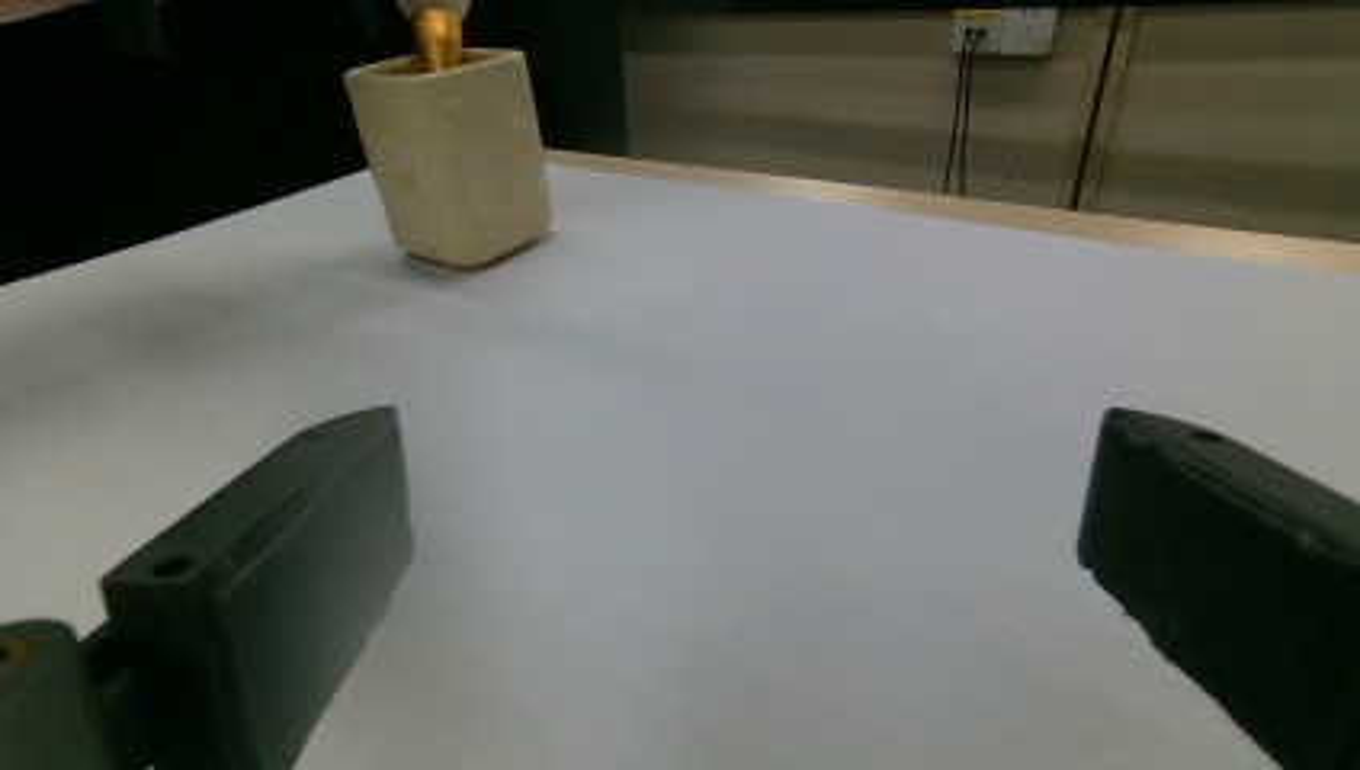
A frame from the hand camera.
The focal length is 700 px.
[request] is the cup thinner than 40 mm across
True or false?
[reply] false
